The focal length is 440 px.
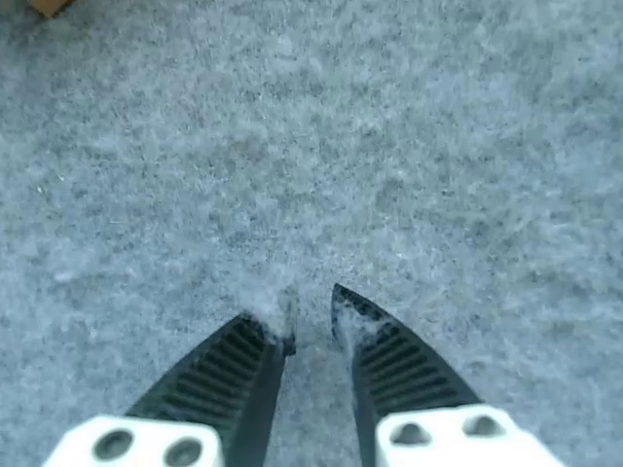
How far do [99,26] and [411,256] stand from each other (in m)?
0.129

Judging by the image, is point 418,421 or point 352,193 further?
point 352,193

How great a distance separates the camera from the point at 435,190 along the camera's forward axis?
0.131m

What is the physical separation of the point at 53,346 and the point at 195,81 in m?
0.098

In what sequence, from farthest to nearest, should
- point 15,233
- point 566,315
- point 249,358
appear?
point 15,233
point 566,315
point 249,358

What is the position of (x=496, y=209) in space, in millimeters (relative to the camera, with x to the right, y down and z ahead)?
(54, -7, 128)

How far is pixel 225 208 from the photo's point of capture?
13.9cm

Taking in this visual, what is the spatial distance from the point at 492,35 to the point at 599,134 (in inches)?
1.67

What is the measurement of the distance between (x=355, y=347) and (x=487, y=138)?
0.075 metres

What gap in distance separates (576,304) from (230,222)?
10.4 cm

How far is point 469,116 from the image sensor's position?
131mm

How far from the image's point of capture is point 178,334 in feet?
0.455

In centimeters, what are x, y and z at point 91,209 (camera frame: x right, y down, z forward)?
(-7.2, -0.8, 14.5)

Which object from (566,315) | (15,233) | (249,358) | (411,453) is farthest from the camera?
(15,233)

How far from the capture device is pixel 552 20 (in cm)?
13.0

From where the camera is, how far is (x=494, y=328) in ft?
0.414

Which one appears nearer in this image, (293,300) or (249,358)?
(249,358)

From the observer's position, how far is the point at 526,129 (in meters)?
0.129

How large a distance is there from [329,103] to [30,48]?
10.7 cm

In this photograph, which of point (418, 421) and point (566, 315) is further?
point (566, 315)

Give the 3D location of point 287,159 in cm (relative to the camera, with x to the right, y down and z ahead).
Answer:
(-0.7, -2.3, 13.8)

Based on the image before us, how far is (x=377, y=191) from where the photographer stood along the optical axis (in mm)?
133

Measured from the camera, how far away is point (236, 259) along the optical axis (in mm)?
138
